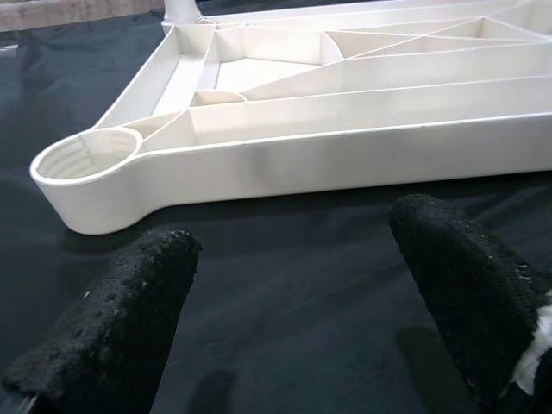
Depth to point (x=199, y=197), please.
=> 18.6 cm
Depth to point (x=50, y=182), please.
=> 16.0 cm
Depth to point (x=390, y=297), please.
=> 14.2 cm
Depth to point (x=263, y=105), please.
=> 20.7 cm
